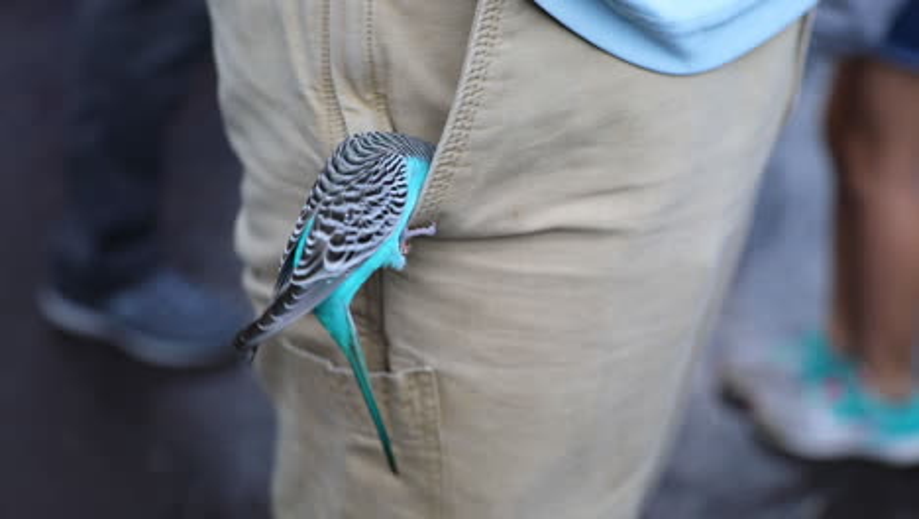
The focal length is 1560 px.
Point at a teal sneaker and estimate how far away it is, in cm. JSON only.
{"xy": [800, 398], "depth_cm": 170.4}
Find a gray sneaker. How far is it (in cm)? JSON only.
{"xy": [154, 321], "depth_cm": 179.0}
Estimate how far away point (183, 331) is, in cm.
179.6
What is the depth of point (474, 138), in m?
1.07
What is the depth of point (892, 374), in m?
1.68
